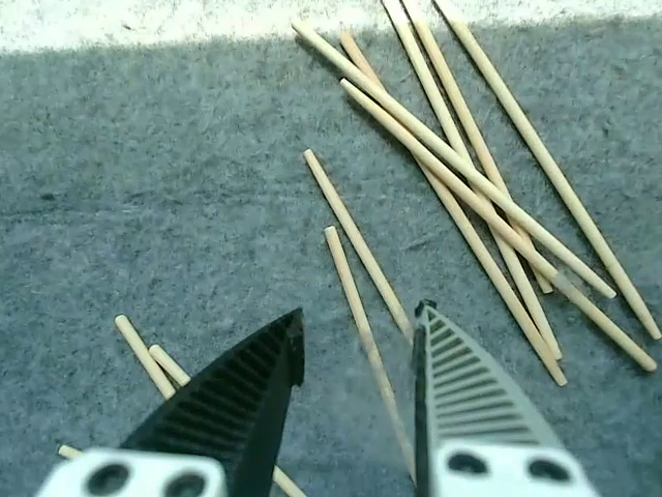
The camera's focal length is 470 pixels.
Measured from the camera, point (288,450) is twenty-two centimetres away.
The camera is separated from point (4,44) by twenty-four centimetres.
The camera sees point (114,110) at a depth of twenty-three centimetres.
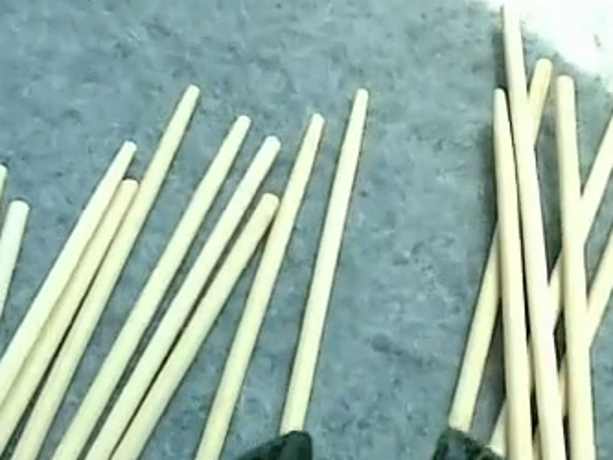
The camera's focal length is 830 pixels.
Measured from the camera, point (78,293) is twenty-four centimetres away.
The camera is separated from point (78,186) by twenty-six centimetres.
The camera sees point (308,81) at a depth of twenty-eight centimetres.
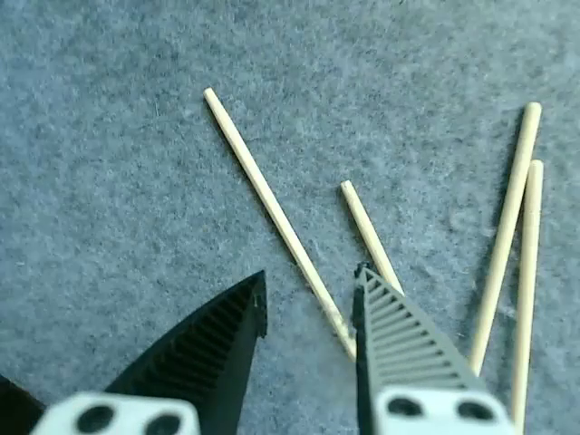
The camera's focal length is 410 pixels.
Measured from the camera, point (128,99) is seventeen centimetres away.
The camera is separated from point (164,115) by seventeen centimetres.
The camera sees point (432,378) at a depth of eight centimetres.
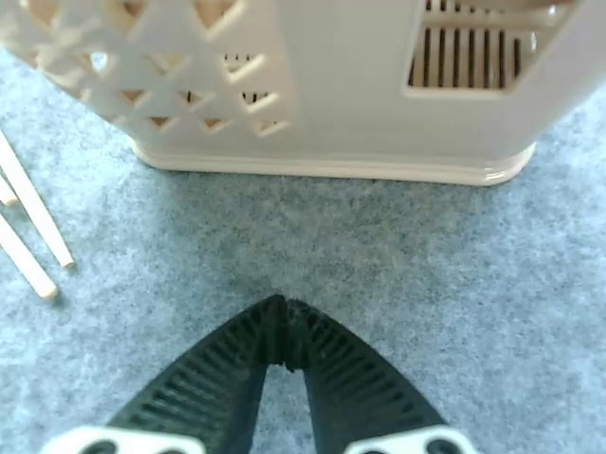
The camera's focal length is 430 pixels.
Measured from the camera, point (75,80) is ten centimetres away.
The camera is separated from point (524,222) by fourteen centimetres.
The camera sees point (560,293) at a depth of fourteen centimetres.
